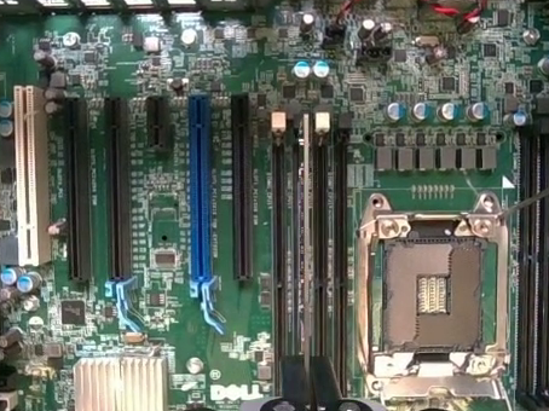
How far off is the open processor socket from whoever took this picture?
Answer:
241 mm
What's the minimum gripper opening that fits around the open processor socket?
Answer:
78 mm
